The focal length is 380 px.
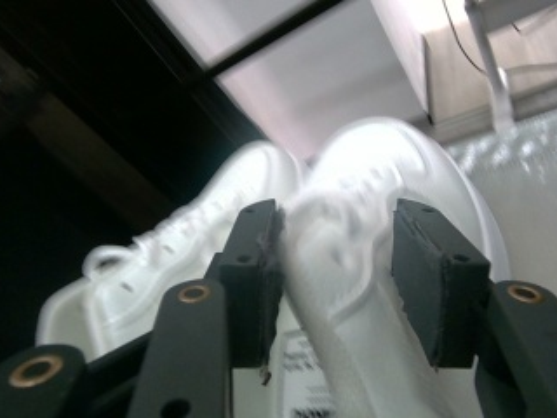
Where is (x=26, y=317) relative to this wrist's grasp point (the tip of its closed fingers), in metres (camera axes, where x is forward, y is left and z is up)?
(0.963, 0.700, -0.291)

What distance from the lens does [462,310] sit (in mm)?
77

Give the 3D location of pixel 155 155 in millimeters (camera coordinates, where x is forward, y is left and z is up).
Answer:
(1394, 439, 192)

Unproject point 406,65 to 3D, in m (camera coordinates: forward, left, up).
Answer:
(1.528, -0.531, 0.595)

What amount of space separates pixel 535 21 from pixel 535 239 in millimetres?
2021

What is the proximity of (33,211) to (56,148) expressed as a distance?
22.2 centimetres

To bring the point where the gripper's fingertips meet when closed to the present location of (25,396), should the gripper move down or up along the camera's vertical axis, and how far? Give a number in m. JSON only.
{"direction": "down", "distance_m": 0.019}

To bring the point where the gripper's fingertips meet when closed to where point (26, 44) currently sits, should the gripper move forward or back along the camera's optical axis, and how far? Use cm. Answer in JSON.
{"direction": "forward", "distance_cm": 100.4}

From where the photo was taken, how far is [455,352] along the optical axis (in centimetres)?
7.9

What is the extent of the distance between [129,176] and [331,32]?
936 millimetres

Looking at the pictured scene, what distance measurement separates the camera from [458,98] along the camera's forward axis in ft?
5.358

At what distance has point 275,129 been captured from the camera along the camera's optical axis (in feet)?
6.002

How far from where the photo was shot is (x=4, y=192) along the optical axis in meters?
1.095

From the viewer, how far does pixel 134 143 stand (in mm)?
1363

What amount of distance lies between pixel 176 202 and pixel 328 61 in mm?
839

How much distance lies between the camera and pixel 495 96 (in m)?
1.431

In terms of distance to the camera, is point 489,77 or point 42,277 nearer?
point 42,277

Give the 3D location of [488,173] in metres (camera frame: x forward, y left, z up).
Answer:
(0.209, -0.121, 0.021)

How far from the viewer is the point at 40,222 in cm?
116.7

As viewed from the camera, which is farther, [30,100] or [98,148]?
[98,148]

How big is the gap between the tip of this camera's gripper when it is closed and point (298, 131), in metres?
1.742

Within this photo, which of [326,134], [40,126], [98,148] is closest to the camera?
[40,126]

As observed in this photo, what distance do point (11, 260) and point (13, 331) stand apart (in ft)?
0.622

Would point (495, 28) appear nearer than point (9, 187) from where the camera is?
No

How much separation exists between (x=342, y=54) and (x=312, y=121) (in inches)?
13.50

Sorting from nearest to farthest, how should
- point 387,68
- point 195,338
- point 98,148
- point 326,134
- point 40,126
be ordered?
point 195,338 < point 40,126 < point 98,148 < point 387,68 < point 326,134

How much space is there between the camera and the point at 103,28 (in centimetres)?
111.1
